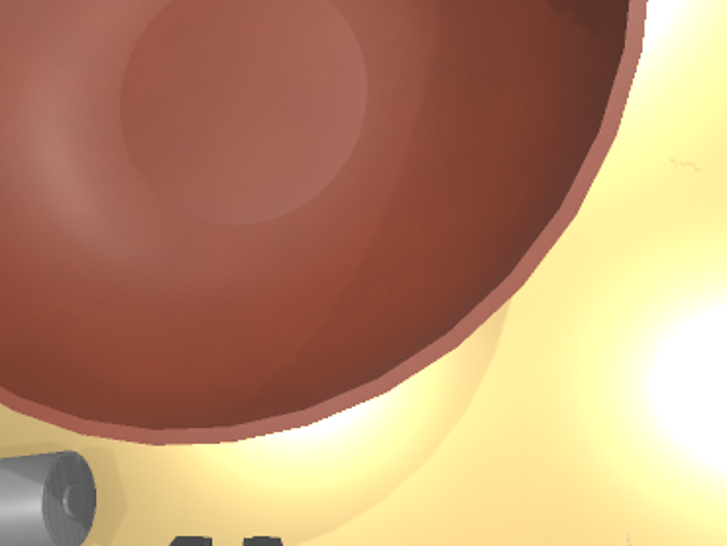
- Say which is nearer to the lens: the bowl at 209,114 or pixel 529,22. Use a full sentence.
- Of the bowl at 209,114 and pixel 529,22, the one in front from the camera's view is pixel 529,22.
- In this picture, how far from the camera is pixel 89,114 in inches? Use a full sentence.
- Seen from the camera, pixel 89,114 lies at a depth of 6.8 inches.
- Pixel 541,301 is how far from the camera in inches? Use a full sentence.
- The range from the camera to pixel 541,301 is 6.4 inches.
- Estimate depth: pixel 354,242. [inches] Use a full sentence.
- The z-distance from the camera to pixel 354,242 is 6.3 inches.
